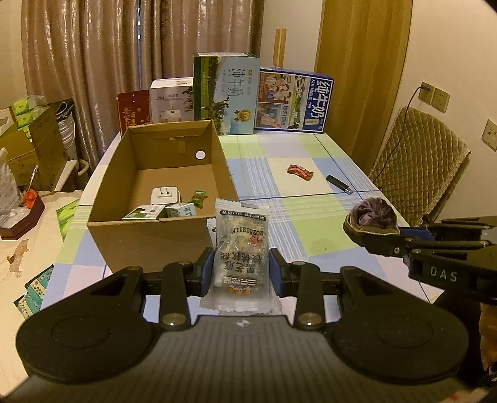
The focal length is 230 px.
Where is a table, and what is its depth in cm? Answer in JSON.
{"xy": [310, 235], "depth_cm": 45.0}
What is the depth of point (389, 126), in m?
1.00
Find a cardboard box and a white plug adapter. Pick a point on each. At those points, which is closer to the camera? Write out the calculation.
Cardboard box: at (149, 238), depth ≈ 28.9 cm
White plug adapter: at (164, 195), depth ≈ 46.5 cm
Compare the depths: 28.9 < 46.5
Closer to the camera: cardboard box
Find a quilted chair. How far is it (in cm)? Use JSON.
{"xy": [419, 167], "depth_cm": 78.3}
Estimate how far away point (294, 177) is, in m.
0.61
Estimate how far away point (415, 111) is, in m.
0.77
